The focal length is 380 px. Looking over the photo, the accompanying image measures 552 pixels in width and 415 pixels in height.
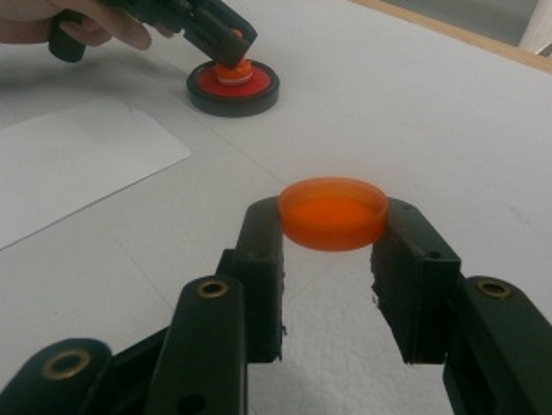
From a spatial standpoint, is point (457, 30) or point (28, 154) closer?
point (28, 154)

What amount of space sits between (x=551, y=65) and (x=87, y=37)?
1.504ft

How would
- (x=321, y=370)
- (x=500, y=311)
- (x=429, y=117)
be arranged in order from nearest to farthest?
(x=500, y=311) < (x=321, y=370) < (x=429, y=117)

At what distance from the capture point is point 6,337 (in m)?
0.15

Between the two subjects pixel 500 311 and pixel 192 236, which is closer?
pixel 500 311

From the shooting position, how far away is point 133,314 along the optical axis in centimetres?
16.3

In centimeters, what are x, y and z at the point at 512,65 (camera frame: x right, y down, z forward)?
(22.7, -13.6, 34.9)

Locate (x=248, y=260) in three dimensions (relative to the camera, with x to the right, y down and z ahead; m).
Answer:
(-0.005, 0.010, 0.074)

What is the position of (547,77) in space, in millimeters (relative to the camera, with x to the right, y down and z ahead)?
(250, -120, 333)

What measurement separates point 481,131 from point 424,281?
0.24m

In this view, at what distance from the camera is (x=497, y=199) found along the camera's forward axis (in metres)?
0.22

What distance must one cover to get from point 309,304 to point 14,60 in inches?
12.56

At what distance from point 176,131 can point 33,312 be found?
0.14m

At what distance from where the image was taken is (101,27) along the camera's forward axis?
0.27 metres

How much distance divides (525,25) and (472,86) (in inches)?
53.52

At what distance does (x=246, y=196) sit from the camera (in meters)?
0.21

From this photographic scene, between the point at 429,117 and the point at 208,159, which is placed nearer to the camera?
the point at 208,159

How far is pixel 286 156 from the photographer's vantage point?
242 mm

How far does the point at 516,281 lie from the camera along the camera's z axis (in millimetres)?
177

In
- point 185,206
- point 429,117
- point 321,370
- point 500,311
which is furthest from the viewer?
point 429,117

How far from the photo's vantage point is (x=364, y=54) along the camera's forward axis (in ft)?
1.16

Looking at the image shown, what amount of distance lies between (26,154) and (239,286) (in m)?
0.22

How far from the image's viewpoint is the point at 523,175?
0.765 feet
